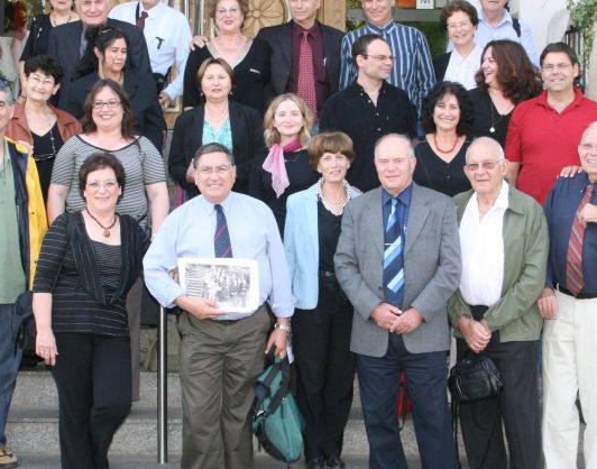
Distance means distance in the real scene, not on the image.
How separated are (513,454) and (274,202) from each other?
1786mm

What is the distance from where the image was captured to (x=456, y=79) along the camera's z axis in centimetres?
700

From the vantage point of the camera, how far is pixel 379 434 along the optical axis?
5.44 metres

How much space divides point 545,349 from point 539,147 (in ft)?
3.77

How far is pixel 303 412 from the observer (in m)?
5.72

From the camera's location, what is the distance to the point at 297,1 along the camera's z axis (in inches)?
277

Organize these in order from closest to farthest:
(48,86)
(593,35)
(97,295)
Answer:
1. (97,295)
2. (48,86)
3. (593,35)

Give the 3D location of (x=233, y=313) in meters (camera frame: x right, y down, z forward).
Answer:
(-0.31, 0.37, 5.25)

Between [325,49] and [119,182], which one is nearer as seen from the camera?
[119,182]

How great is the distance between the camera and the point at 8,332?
5619mm

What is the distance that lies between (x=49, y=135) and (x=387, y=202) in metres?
1.99

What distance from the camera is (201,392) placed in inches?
207

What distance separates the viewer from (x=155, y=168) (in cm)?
593

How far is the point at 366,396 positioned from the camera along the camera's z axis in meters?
5.45

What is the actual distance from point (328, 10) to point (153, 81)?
3678mm

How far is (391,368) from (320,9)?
17.5 feet

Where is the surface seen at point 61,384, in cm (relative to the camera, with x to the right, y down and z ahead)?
(-112, 71, 522)

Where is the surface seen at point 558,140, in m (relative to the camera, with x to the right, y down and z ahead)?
(1.39, -0.50, 5.98)

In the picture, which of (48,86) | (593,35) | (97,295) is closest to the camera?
(97,295)

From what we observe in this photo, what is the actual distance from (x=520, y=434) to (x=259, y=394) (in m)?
1.27

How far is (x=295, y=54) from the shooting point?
7094 mm

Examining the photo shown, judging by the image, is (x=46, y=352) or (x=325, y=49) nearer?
(x=46, y=352)
